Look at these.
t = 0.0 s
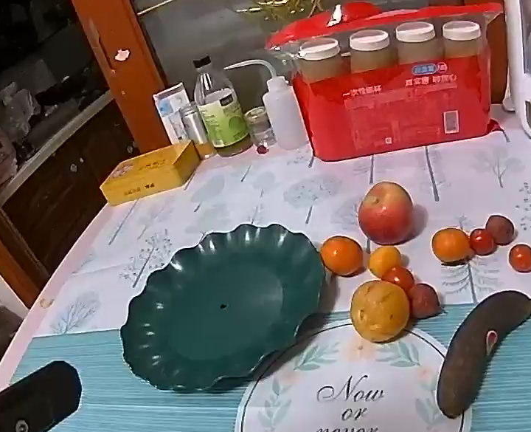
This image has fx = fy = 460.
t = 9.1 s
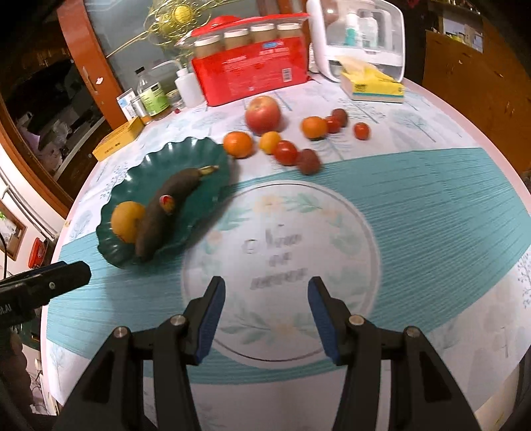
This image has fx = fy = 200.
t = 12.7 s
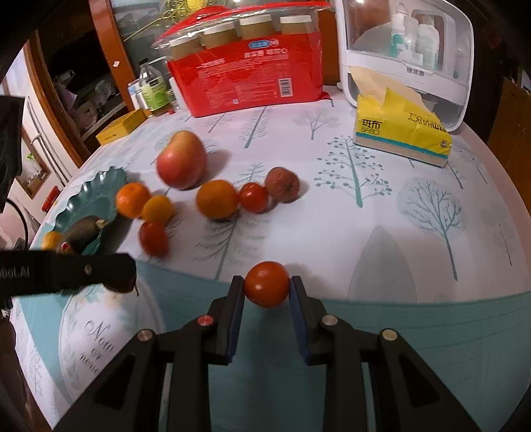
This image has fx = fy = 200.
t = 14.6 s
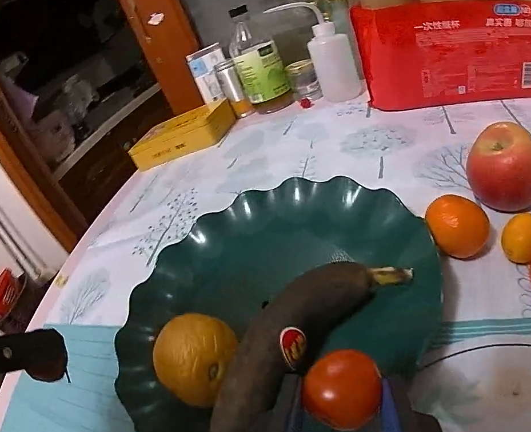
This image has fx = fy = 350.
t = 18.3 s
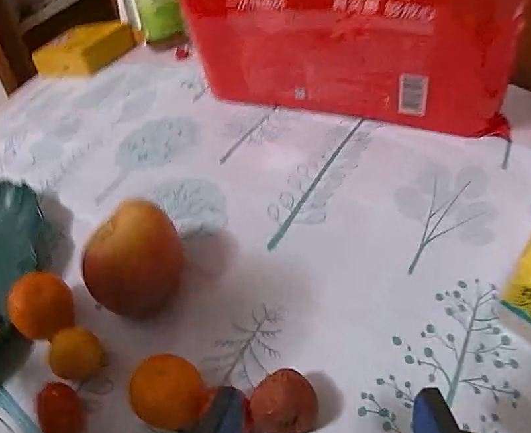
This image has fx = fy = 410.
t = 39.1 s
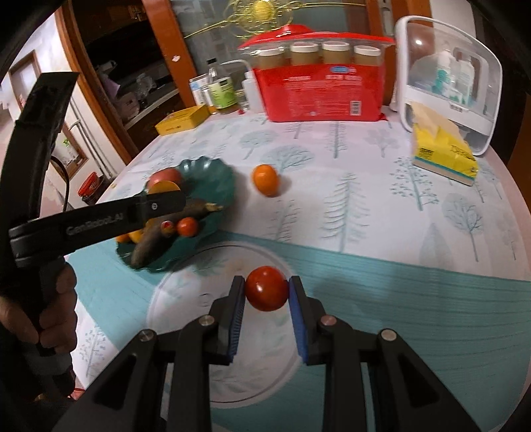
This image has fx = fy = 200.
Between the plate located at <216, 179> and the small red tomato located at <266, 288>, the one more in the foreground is the small red tomato.
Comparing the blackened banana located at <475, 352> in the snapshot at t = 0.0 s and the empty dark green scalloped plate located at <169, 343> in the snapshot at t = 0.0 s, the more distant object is the empty dark green scalloped plate.
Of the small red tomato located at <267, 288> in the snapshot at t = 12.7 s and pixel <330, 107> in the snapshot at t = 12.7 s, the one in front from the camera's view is the small red tomato located at <267, 288> in the snapshot at t = 12.7 s.
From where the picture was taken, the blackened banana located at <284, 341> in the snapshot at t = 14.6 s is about 17 cm away.
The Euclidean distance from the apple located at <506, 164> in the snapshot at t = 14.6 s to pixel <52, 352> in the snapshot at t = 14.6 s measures 31 cm.
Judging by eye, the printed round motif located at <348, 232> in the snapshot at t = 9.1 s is 19 cm from the camera.
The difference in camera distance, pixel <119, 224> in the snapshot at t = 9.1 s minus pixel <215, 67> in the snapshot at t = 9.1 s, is -14 cm.
